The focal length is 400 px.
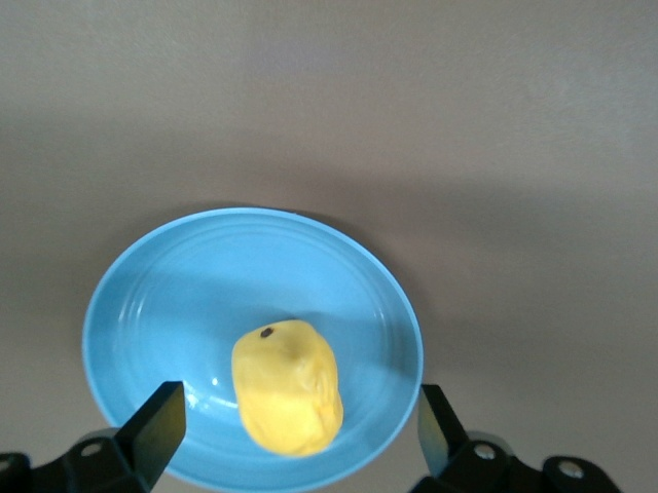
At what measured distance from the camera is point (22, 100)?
20.9 centimetres

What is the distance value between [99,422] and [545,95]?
0.348m

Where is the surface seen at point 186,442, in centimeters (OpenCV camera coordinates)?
(-9.9, 13.2, 26.9)

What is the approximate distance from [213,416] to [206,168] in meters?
0.164

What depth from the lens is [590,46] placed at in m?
0.202

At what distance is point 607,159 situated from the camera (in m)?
0.220

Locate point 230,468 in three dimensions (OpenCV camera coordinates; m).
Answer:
(-0.069, 0.152, 0.272)

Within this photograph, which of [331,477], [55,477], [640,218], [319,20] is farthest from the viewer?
[331,477]

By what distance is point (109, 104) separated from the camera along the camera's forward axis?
0.688ft

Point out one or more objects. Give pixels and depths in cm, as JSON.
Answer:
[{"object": "potato", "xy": [288, 389], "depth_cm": 20.9}, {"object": "light-blue plate", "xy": [134, 297], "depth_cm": 23.2}]

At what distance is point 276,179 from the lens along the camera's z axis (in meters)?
0.222

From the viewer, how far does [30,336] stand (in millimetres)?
252

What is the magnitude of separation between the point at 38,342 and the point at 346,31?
0.266 meters

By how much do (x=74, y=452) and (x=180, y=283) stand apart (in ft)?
0.453

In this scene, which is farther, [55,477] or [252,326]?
[252,326]

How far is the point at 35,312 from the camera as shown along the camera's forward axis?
0.247 meters

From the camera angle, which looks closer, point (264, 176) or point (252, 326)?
point (264, 176)

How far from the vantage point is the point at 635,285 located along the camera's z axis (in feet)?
0.797
